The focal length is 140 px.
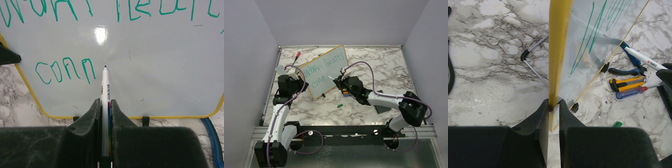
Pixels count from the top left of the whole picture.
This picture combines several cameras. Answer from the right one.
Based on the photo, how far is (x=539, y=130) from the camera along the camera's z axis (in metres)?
0.078

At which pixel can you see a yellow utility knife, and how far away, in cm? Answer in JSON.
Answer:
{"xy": [628, 83], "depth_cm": 39.1}

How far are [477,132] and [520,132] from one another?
0.034 meters

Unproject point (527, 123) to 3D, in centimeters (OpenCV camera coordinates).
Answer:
(-2.1, 2.3, 8.5)

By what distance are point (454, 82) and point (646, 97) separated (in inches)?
19.78

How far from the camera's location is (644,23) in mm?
497

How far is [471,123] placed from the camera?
0.237 meters

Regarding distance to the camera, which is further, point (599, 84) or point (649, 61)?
point (599, 84)

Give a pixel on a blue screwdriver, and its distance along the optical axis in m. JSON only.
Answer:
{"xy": [630, 92], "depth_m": 0.389}

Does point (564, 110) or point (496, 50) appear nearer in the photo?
point (564, 110)

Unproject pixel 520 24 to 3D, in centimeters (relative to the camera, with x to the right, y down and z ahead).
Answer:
(-9.1, -13.7, 30.3)

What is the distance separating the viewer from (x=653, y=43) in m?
0.499

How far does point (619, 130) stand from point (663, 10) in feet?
2.443

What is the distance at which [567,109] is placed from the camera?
11.4cm

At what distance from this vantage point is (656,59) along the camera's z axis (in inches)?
19.31

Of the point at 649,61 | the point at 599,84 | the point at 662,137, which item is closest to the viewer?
the point at 649,61

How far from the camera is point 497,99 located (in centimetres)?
26.0

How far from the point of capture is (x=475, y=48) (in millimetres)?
259

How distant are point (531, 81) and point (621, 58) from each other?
28.7 cm
